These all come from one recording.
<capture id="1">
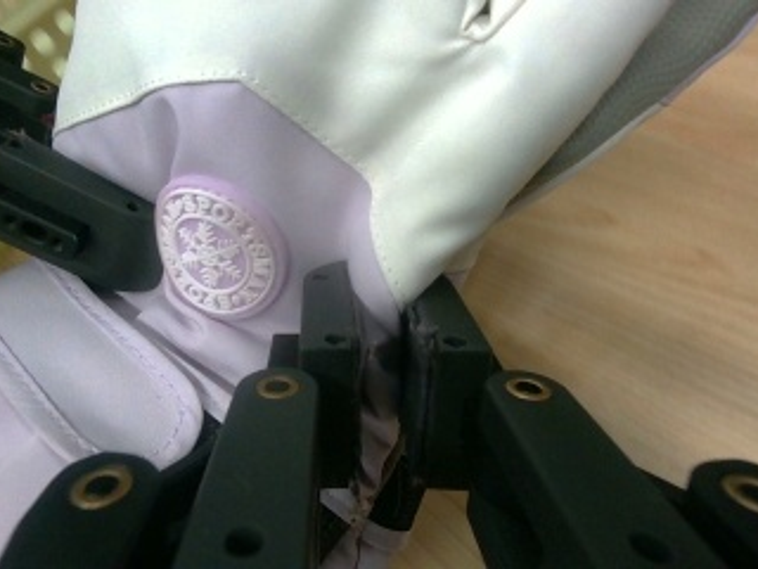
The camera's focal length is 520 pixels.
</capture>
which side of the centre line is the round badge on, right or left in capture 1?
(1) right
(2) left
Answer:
2
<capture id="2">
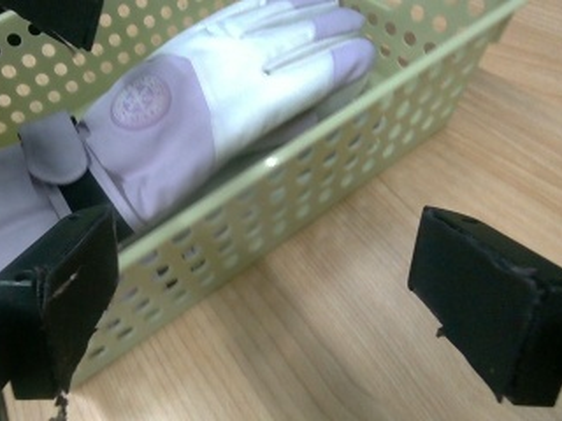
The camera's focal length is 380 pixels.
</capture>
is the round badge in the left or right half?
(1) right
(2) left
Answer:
2
